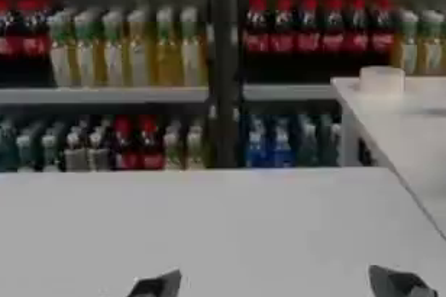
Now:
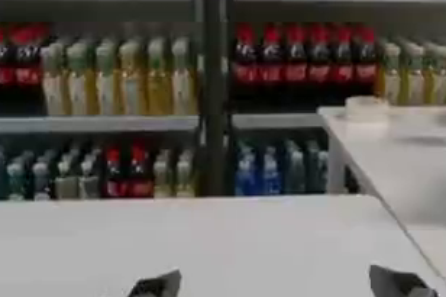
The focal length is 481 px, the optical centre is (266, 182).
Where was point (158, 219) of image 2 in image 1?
[164, 193]
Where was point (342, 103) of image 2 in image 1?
[356, 74]
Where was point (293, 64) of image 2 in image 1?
[305, 33]
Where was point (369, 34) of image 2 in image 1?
[386, 0]
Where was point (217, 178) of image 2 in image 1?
[228, 151]
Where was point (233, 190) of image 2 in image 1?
[244, 163]
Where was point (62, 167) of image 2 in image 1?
[72, 139]
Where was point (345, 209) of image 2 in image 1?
[358, 185]
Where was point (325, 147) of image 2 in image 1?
[338, 119]
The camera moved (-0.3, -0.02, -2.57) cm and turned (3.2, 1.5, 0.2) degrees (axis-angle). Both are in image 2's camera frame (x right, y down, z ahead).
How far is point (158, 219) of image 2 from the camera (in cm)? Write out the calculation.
Same point in image 1: (164, 193)
Lens distortion: small
With the camera's turn undone = (164, 193) rotated by (-3.2, -1.5, -0.2) degrees = (151, 220)
Shift in x = 151 − 158 = -7 px, too small to triangulate
Estimated depth ≈ 61.5 cm
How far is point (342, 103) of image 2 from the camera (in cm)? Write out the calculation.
Same point in image 1: (356, 74)
Lens distortion: small
With the camera's turn undone = (356, 74) rotated by (-3.2, -1.5, -0.2) degrees = (342, 102)
Shift in y = 102 − 103 = -1 px, too small to triangulate
Estimated depth ≈ 145.2 cm
